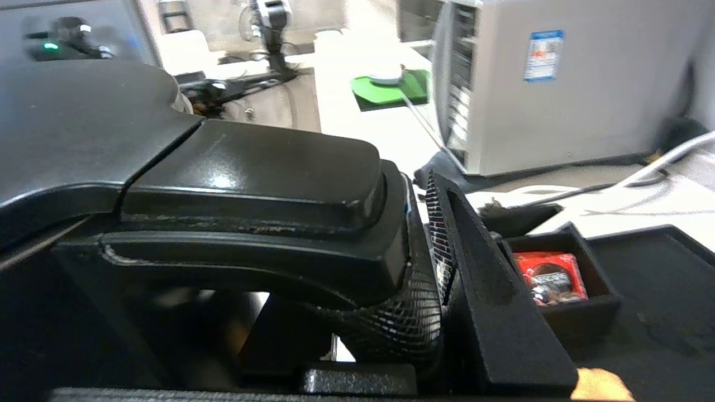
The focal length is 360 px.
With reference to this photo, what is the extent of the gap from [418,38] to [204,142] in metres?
0.78

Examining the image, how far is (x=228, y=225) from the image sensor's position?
0.06 meters

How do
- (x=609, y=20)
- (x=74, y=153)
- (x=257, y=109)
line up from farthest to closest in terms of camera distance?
(x=257, y=109)
(x=609, y=20)
(x=74, y=153)

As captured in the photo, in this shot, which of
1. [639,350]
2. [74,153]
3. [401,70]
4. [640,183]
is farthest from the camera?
[401,70]

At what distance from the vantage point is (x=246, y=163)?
0.07 metres

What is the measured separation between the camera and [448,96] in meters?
0.60

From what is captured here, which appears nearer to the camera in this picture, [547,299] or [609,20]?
[547,299]

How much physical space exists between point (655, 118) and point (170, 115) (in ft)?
2.37

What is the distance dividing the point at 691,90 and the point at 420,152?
1.418ft

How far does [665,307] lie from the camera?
377mm

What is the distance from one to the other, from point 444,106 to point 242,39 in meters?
1.68

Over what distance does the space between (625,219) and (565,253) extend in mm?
203

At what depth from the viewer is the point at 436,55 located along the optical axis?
0.57 m

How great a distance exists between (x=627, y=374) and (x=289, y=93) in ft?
4.67

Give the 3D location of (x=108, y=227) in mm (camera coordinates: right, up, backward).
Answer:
(-42, -4, -59)

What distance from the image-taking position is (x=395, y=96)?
97.3cm

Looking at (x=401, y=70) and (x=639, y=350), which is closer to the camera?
(x=639, y=350)

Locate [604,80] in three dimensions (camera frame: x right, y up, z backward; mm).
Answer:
(357, 180, -523)

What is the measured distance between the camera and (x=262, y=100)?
150.5cm

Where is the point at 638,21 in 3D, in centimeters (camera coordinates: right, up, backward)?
(37.5, 24.6, -48.1)

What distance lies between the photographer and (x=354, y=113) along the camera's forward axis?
0.95 m

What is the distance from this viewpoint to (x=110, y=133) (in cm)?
6.8

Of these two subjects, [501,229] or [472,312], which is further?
[501,229]
